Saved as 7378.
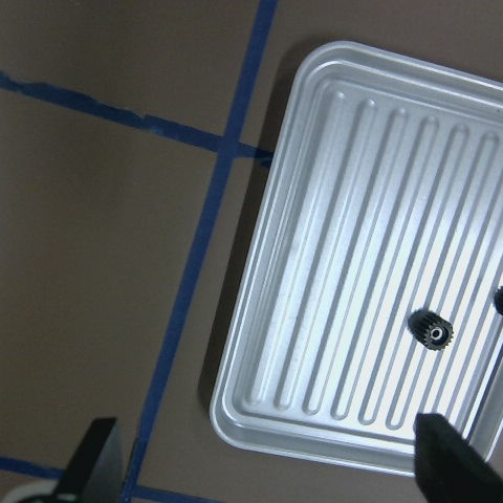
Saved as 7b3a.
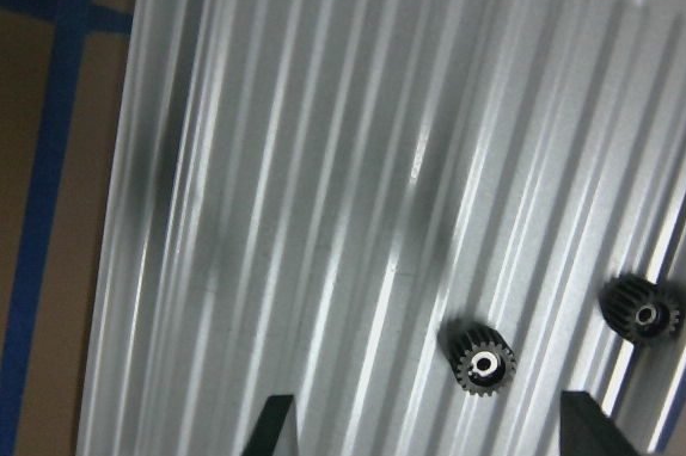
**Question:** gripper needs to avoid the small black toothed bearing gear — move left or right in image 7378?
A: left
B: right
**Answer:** A

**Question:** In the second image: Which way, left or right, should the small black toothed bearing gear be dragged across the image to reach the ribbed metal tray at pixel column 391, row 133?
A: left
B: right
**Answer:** A

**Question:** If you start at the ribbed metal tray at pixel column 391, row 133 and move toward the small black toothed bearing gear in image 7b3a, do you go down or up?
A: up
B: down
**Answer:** B

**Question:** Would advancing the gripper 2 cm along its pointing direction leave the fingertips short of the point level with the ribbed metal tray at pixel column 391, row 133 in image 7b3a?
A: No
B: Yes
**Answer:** B

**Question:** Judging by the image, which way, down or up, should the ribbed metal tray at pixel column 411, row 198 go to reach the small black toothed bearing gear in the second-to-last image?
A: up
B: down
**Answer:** B

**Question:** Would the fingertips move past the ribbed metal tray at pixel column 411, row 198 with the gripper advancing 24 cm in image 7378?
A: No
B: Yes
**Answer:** B

